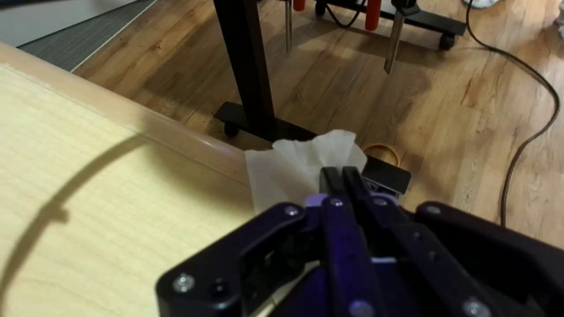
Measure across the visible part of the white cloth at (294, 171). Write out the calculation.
Physical size ~ 6.7 cm
Edges: (249, 180), (366, 157)
Size in the image = sqrt((366 - 249)**2 + (180 - 157)**2) = 119 px
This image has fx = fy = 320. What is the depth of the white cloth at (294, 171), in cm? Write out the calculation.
Distance from the camera = focal length * physical size / size in the image = 320 * 6.7 / 119 = 18.0 cm
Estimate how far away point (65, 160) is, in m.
0.207
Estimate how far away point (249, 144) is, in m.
1.115
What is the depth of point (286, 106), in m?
1.215
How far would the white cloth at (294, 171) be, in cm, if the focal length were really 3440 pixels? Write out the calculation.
Distance from the camera = focal length * physical size / size in the image = 3440 * 6.7 / 119 = 193.7 cm
